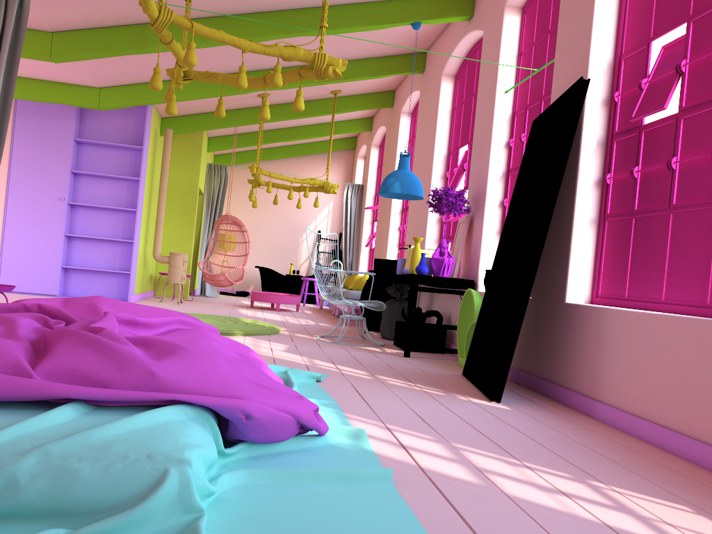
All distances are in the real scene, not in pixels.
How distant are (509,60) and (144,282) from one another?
6.93 m

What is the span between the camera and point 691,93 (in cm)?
363

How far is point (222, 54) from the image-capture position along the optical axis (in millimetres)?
7817

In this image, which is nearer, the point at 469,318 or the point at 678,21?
the point at 678,21

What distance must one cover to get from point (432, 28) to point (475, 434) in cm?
640

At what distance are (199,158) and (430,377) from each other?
8006 mm

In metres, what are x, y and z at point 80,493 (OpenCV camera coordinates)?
(-0.73, 0.58, 1.64)

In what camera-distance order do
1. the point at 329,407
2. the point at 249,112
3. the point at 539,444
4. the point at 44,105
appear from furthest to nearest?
the point at 249,112 → the point at 44,105 → the point at 329,407 → the point at 539,444

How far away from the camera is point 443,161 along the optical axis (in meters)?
8.21

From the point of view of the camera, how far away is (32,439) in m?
1.72

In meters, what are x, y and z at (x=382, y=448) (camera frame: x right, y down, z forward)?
(0.12, 0.77, 2.72)

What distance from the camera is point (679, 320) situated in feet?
10.6

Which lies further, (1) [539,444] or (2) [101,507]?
(1) [539,444]

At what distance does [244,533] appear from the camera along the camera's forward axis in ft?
5.66

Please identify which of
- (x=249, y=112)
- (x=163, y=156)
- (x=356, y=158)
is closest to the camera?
(x=163, y=156)

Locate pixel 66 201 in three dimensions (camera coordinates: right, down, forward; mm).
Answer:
(-4244, -1057, 9036)

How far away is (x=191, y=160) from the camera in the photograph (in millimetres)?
11446

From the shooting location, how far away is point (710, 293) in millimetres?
3329

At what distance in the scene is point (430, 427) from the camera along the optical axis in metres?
3.23

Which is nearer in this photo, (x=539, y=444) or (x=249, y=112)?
(x=539, y=444)

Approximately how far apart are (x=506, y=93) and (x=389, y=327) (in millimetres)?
2982

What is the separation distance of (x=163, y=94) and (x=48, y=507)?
7.74 meters

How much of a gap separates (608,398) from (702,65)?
80.0 inches
